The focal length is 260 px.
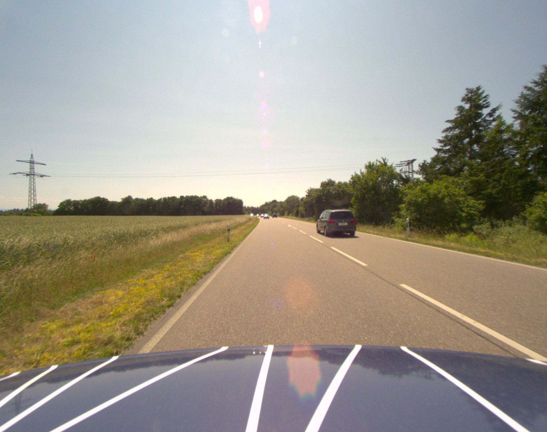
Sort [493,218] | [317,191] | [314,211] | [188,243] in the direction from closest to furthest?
[188,243], [493,218], [317,191], [314,211]

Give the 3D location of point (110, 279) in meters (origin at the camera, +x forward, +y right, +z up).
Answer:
(6.79, -4.31, -1.69)

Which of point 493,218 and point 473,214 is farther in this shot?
point 493,218

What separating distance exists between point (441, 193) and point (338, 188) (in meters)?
26.7

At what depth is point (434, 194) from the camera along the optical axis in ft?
55.4

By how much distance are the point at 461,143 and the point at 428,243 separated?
66.9ft

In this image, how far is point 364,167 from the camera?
30503mm

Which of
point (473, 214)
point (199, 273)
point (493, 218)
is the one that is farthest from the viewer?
point (493, 218)

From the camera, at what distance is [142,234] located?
45.5 feet

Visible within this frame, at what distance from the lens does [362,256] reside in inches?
374

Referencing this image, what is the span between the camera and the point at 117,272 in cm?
771

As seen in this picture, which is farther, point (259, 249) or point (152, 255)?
point (259, 249)

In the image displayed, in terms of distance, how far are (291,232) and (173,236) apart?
9.68 m

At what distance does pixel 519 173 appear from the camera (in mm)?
19944

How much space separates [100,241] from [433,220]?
19.2 meters

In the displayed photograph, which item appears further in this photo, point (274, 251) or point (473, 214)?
point (473, 214)

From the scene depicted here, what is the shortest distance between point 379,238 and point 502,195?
13.4m

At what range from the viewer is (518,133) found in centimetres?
1965

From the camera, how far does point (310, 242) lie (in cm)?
1455

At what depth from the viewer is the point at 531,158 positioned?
778 inches

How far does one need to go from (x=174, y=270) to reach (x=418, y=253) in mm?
8737

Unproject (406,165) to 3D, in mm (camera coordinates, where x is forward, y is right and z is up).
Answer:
(40407, 20682, 7804)

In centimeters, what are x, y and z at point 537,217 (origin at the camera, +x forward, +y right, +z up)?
(1486, 1504, -8)
